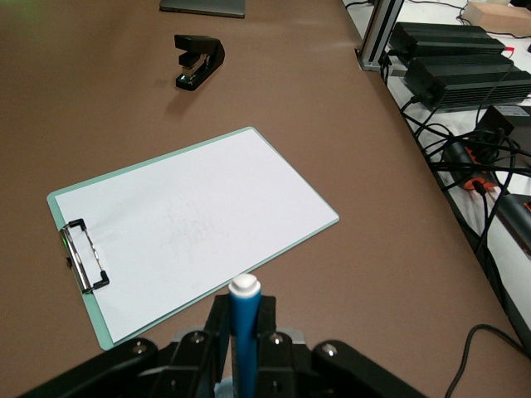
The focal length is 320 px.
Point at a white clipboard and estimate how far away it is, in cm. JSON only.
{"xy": [187, 224], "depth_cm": 39.5}
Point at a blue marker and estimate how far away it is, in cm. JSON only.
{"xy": [244, 331], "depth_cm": 14.6}
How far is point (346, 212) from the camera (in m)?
0.441
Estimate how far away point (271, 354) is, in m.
0.110
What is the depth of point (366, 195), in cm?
46.8
